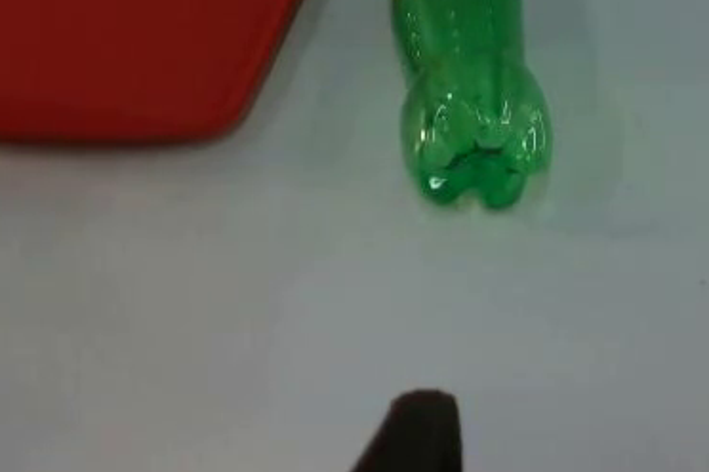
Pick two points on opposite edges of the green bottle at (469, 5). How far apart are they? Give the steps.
True span ~ 5.6 cm
Endpoints: (393, 13), (520, 0)
Span in the image = sqrt((520 - 393)**2 + (13 - 0)**2) = 128 px
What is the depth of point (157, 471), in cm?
41.4
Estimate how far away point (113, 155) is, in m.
0.509
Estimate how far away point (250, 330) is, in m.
0.451
